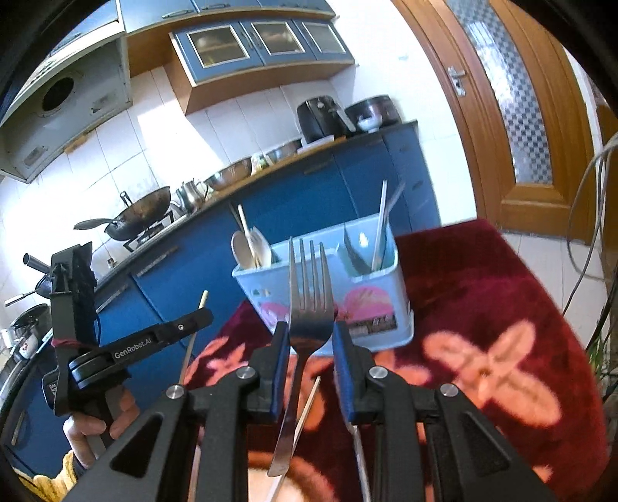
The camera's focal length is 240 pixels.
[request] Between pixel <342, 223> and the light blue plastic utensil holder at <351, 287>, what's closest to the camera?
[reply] light blue plastic utensil holder at <351, 287>
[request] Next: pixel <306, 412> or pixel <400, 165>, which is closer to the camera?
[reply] pixel <306, 412>
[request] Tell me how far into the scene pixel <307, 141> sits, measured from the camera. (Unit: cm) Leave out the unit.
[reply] 119.7
